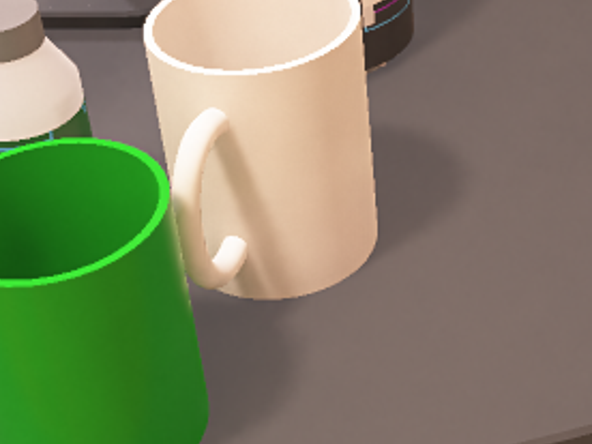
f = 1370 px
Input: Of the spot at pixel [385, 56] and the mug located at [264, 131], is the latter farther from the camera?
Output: no
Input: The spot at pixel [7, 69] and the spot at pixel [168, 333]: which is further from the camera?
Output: the spot at pixel [7, 69]
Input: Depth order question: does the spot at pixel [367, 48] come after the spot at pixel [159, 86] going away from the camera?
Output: yes
